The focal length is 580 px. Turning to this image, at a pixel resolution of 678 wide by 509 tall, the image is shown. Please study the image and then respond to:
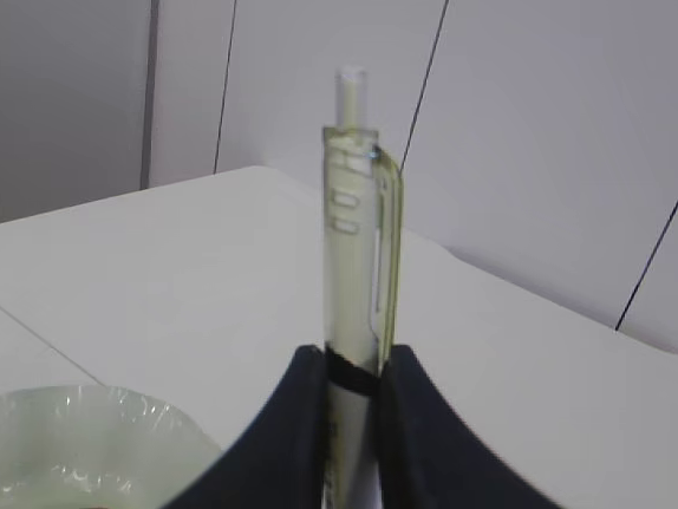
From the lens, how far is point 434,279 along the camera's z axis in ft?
2.830

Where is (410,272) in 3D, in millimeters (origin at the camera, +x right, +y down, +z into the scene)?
(108, 27, 870)

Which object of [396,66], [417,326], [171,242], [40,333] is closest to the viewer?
[40,333]

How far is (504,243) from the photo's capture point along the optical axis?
922mm

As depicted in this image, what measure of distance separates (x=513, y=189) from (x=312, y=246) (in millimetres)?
323

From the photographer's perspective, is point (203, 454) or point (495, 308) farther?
point (495, 308)

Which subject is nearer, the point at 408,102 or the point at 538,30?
the point at 538,30

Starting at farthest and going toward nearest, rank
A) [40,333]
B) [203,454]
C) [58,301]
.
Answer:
[58,301]
[40,333]
[203,454]

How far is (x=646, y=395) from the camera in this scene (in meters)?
0.702

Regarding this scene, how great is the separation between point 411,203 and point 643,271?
371mm

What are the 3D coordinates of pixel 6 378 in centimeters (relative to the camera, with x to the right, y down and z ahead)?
(-28.9, 10.8, 52.1)

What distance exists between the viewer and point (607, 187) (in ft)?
2.672

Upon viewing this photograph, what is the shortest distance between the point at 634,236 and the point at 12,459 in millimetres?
776

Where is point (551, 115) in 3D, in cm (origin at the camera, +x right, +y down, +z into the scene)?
(30.6, -20.2, 82.8)

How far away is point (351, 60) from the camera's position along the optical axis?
0.979 metres

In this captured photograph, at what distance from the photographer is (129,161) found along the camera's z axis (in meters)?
1.314

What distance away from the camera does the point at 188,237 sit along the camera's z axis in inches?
32.24

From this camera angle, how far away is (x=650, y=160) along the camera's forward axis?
2.545 feet

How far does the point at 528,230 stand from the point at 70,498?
707mm

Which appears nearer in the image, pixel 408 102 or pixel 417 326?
pixel 417 326

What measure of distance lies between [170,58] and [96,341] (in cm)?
80.6

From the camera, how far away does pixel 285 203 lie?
39.37 inches

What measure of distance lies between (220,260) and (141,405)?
34.1cm
